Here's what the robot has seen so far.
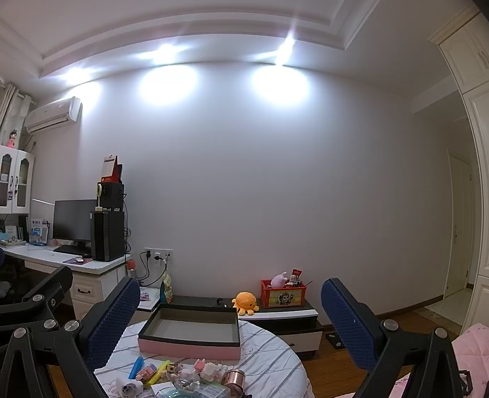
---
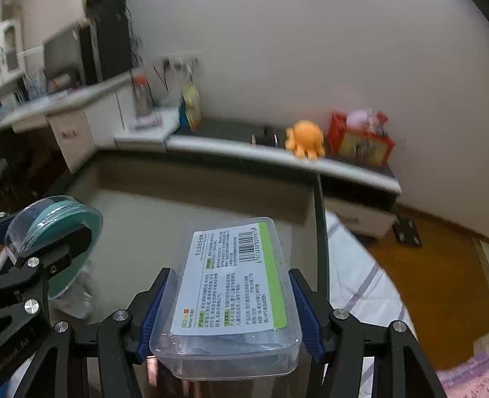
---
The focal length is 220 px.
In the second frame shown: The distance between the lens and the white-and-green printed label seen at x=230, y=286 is 9 cm.
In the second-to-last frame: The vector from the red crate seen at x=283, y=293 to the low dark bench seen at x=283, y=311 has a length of 14 cm.
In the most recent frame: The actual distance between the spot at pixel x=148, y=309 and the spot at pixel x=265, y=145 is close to 94 cm.
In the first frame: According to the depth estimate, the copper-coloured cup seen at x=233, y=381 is 33 cm from the camera.
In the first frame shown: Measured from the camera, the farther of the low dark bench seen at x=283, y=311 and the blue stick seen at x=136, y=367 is the low dark bench.
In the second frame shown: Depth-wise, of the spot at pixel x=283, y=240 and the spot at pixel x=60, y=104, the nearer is the spot at pixel x=283, y=240.
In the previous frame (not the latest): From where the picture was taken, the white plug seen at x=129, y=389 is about 25 cm away.
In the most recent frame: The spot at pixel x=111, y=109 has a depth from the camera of 86 cm.
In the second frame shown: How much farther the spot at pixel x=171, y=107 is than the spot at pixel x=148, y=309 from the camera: 110 cm.
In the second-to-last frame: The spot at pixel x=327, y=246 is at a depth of 174 cm.
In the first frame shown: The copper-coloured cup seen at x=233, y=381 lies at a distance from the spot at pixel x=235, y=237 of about 135 cm.
